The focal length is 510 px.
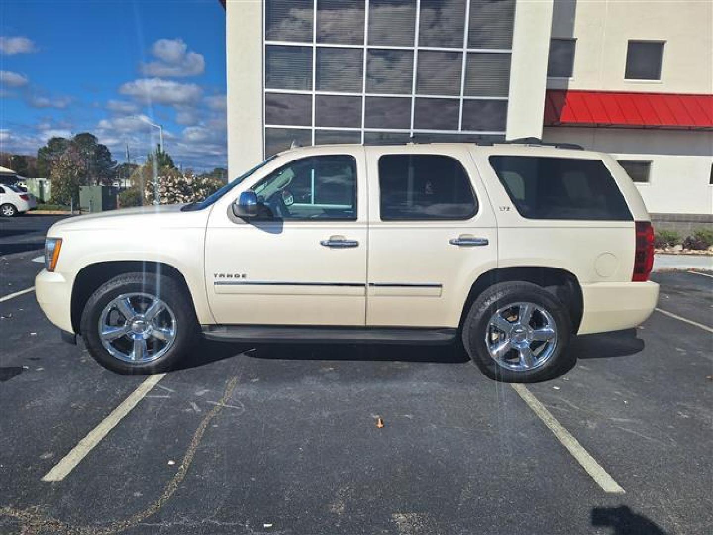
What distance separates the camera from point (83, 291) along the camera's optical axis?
171 inches

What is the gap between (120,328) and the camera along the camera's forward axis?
4258 millimetres

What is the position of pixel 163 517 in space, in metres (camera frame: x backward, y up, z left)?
(-2.55, -1.25, 0.96)

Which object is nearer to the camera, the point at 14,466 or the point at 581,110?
the point at 14,466

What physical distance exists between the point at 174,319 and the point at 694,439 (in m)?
3.94

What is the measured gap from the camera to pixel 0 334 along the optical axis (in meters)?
5.41

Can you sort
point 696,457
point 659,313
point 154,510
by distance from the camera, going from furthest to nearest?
point 659,313 > point 696,457 > point 154,510

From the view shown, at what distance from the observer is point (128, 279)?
13.7 feet

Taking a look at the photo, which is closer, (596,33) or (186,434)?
(186,434)

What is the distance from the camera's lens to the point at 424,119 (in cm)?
1260

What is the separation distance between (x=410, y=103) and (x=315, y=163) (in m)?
8.93

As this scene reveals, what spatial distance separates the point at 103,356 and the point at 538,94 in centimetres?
1167

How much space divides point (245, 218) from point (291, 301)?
0.77 metres

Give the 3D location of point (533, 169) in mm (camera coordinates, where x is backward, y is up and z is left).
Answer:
(-4336, 835, -1504)

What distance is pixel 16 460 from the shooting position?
302 cm

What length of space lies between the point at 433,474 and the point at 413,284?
1575 mm

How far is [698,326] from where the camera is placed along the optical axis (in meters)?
6.39

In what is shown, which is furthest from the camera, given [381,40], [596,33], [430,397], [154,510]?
[596,33]

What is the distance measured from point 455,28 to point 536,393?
10646 millimetres

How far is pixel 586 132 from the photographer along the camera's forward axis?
14484mm

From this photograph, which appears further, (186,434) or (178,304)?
(178,304)

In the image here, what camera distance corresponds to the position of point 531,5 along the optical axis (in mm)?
12250

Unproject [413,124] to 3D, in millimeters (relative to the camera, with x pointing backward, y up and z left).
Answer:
(-12602, 3527, -1400)
